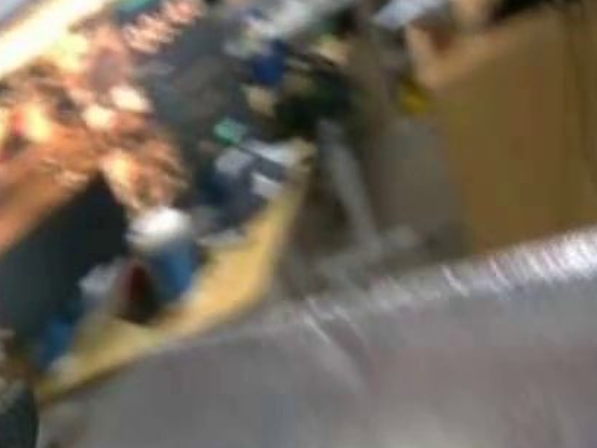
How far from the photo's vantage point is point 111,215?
132.8 centimetres

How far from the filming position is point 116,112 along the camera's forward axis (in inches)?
52.31

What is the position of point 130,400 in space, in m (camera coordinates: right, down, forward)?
(-0.076, 0.061, 0.317)

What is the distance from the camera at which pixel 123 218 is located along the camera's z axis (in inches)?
52.80

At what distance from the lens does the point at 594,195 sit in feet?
4.696

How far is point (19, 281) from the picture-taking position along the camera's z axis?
1.238 m

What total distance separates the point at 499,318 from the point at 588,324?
32 mm

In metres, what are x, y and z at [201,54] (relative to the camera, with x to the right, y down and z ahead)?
(-0.194, -0.245, 1.430)

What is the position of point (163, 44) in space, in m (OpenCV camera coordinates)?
(-0.261, -0.252, 1.386)

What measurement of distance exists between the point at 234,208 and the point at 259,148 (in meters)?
0.128

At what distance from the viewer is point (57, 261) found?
1276mm

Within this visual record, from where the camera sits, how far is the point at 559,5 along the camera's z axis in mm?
1324

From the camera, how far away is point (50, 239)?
4.139 feet

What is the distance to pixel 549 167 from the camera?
1.427 meters
